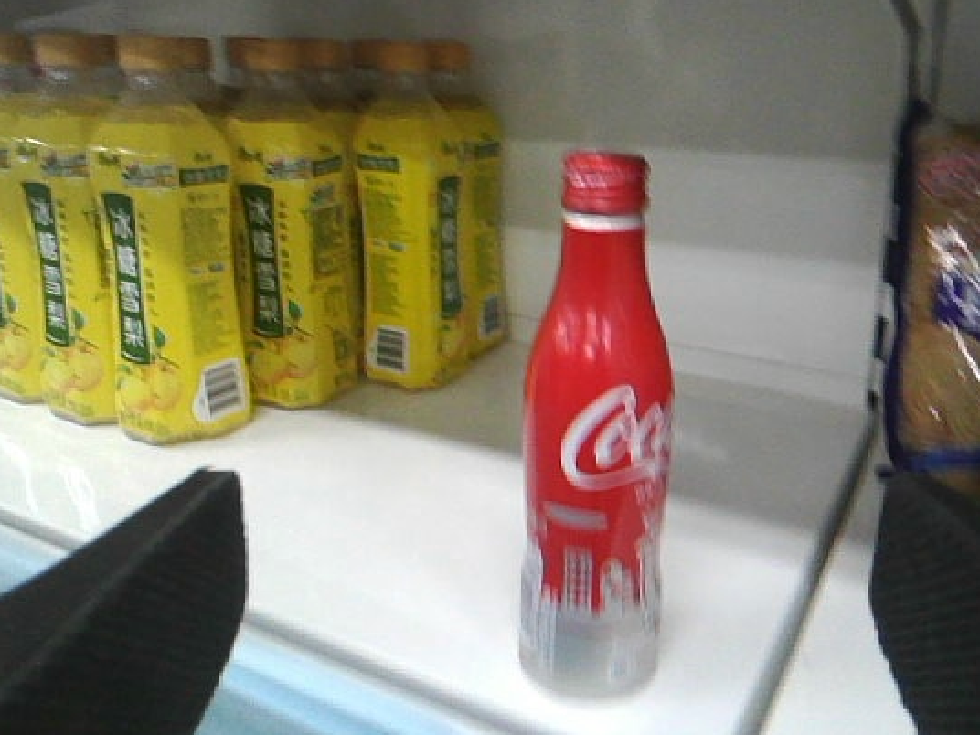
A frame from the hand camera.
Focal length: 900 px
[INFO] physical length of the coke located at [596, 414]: 18.6 centimetres
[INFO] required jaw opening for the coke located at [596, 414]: 4.8 centimetres
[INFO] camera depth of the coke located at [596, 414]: 28.5 centimetres
